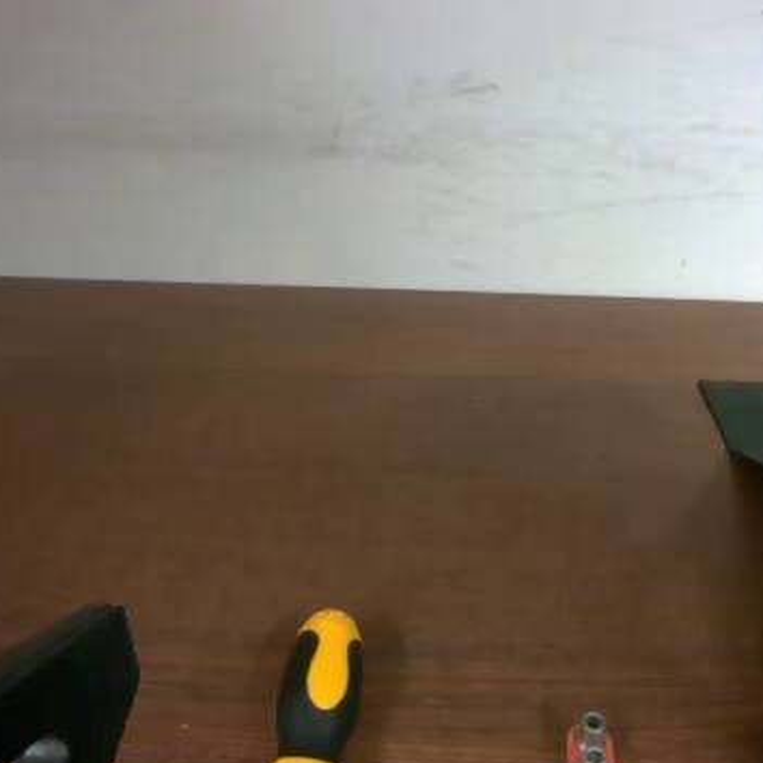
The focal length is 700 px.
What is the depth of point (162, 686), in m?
0.280
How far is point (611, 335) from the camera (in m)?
0.557
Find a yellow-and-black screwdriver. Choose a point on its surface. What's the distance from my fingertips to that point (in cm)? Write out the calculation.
Where the fingertips would meet: at (463, 637), depth ≈ 9.5 cm
Yellow-and-black screwdriver: at (322, 680), depth ≈ 24.8 cm
Forward = object depth - fingertip depth = 24.8 - 9.5 = 15.3 cm
Right of the fingertips ≈ -5.2 cm
Down from the fingertips ≈ 7.0 cm
Straight-line distance = √(forward² + right² + down²) = √(15.3² + (-5.2)² + 7.0²) = 17.6 cm
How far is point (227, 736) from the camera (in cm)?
26.2
